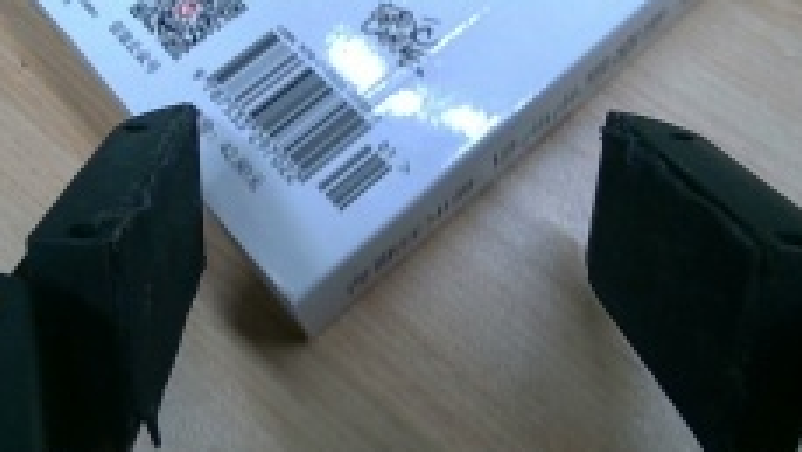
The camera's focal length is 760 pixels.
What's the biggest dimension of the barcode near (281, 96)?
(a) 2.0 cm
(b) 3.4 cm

a

